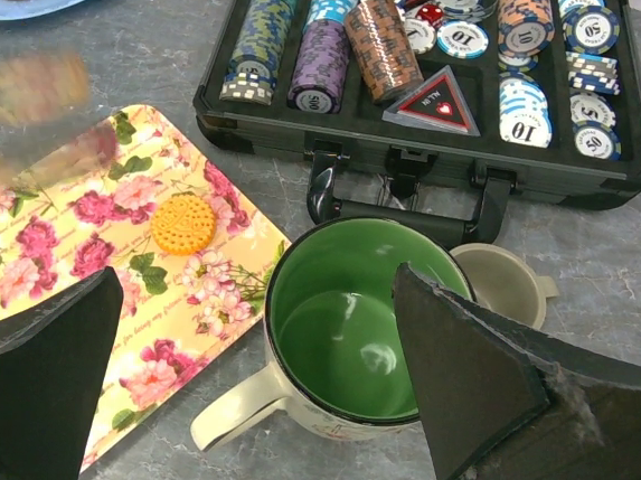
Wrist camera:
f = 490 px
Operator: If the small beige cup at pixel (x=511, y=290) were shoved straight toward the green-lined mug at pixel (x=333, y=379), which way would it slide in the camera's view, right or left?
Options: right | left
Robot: left
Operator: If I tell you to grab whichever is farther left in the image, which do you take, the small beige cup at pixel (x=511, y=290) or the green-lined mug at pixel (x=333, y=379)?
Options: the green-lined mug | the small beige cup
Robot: the green-lined mug
